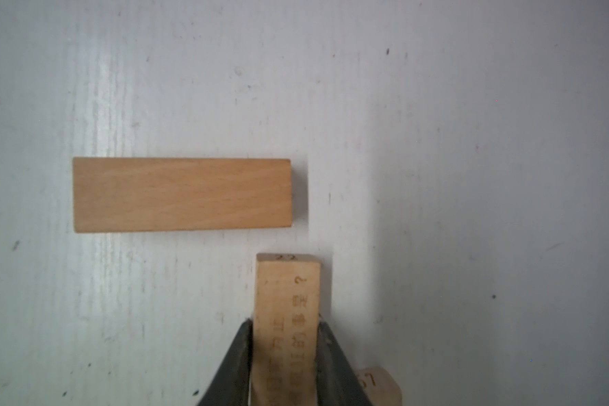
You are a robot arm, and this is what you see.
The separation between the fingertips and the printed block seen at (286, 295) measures 0.9 in.
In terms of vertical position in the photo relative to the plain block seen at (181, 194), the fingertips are further down.
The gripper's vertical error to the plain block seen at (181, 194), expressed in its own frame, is 2.1 in up.
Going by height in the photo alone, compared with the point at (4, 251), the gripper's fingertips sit lower.
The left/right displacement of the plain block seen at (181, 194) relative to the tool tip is 1.4 in left.
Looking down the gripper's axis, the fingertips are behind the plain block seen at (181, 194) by 0.5 in.
